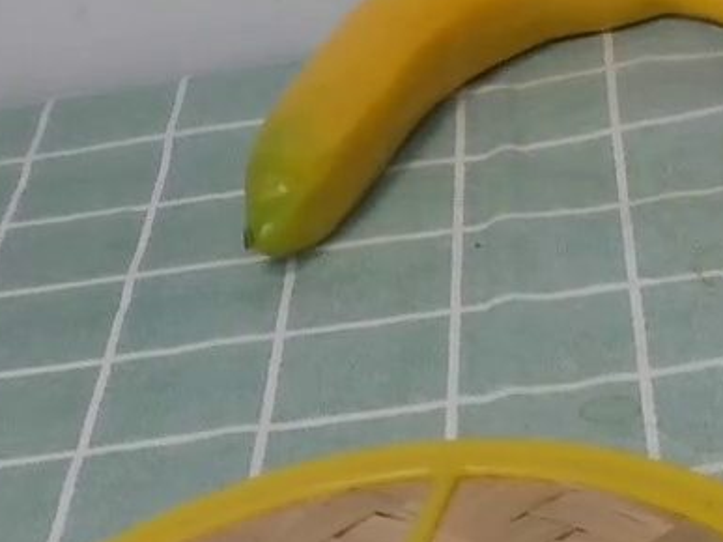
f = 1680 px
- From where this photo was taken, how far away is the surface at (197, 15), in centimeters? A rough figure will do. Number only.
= 53
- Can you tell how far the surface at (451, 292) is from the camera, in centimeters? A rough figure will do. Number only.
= 40
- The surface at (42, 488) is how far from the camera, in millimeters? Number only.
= 370
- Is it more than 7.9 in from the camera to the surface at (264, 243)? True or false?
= True.
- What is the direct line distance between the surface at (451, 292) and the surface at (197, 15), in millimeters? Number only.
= 167
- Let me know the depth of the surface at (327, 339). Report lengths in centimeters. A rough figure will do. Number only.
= 40
